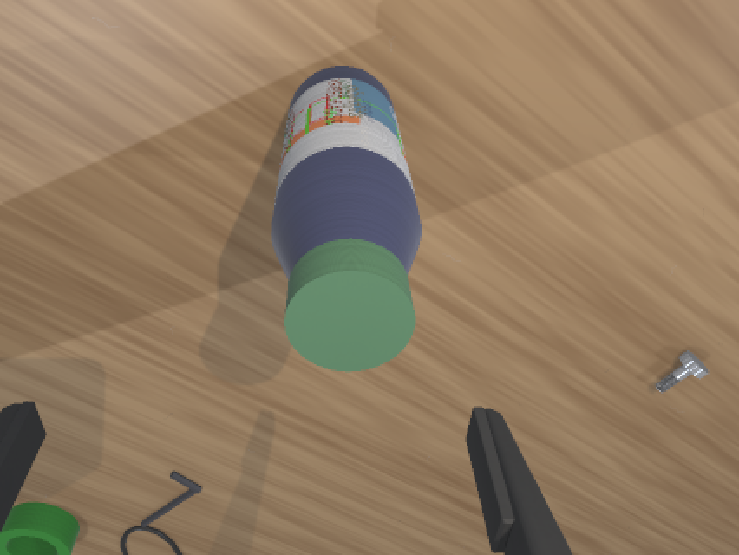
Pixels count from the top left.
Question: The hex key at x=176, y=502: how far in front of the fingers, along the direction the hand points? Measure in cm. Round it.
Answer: About 16 centimeters, forward only.

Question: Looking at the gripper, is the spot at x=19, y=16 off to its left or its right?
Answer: That's left.

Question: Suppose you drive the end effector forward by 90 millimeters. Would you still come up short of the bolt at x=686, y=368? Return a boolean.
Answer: True

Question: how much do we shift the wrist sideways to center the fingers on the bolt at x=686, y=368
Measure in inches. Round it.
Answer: It's 8 inches to the right.

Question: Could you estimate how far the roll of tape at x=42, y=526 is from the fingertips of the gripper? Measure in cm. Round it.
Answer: Around 35 centimeters to the roll of tape at x=42, y=526.

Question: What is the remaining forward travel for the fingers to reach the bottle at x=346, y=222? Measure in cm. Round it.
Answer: Looks like 6 centimeters.

